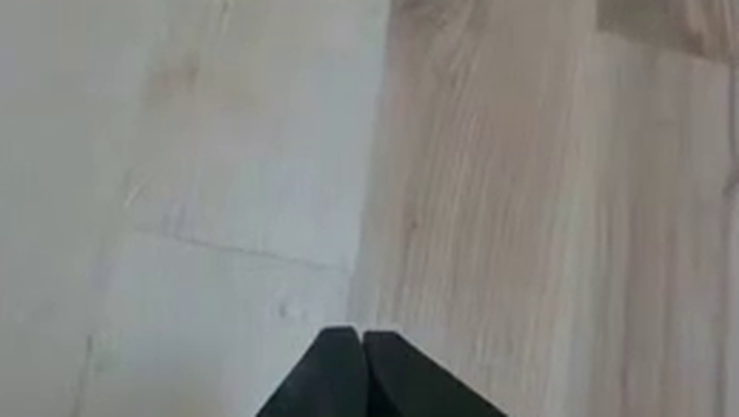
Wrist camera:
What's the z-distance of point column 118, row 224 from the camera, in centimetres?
15.7 centimetres
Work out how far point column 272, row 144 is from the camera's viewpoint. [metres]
0.168 metres
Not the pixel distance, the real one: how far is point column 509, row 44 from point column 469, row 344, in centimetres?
6.0 centimetres
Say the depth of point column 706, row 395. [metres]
0.184 metres
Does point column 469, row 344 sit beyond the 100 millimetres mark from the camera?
yes
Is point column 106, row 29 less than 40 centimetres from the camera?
yes
